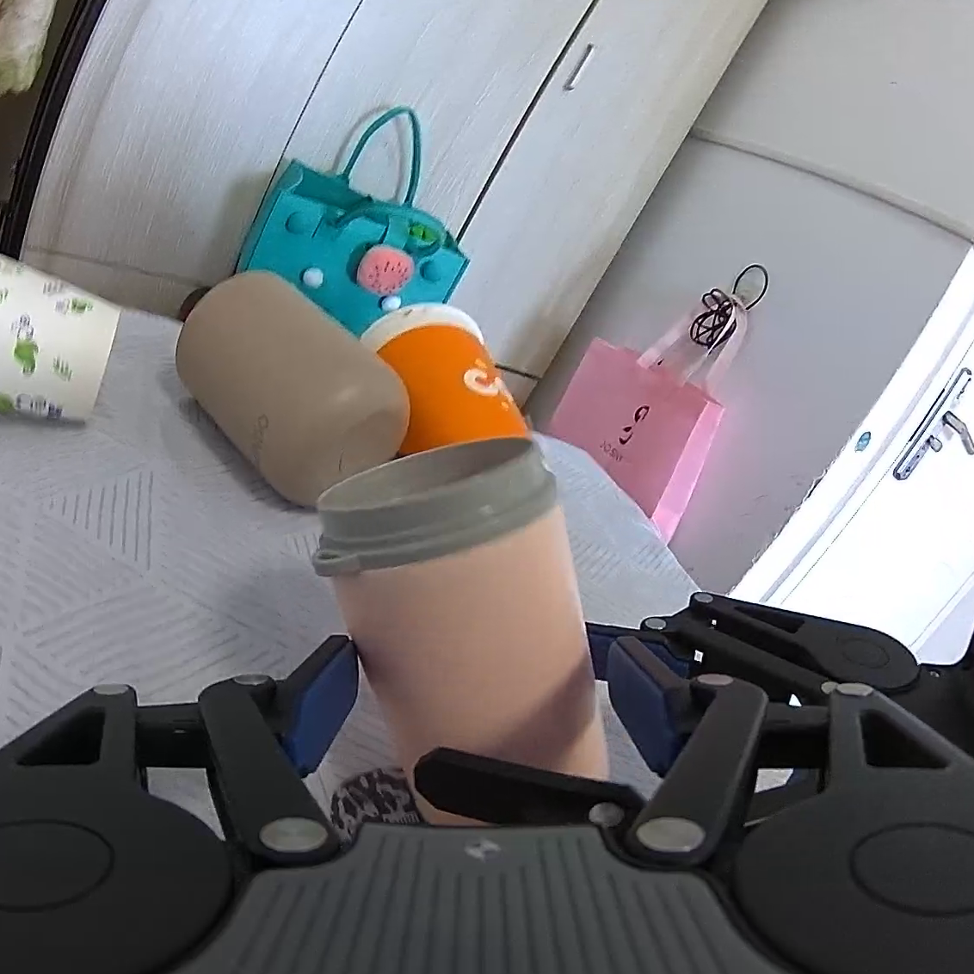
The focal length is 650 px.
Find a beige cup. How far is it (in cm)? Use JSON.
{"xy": [443, 552], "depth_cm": 12.9}
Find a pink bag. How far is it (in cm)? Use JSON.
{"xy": [639, 416], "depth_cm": 104.1}
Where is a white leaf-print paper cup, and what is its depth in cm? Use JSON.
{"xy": [13, 342], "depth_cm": 19.2}
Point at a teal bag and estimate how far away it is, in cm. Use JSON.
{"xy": [366, 257], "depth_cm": 78.0}
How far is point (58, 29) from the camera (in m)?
0.578
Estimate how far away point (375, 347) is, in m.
0.360
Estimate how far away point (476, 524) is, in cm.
13.0
